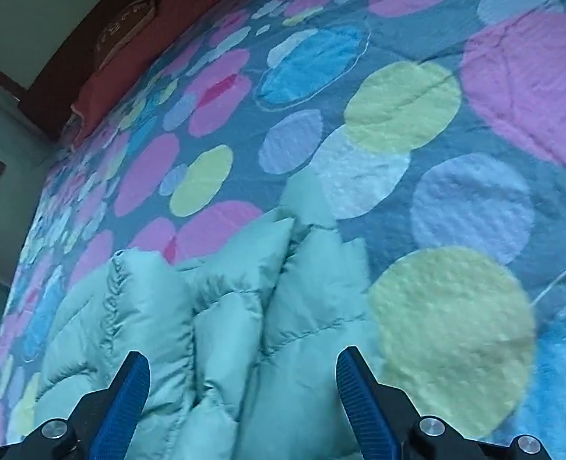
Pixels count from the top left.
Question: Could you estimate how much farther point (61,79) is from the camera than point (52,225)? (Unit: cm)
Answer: 61.8

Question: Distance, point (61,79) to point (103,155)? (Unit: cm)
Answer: 108.1

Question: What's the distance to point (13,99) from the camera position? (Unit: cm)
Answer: 144.1

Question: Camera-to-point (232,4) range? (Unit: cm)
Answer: 89.4

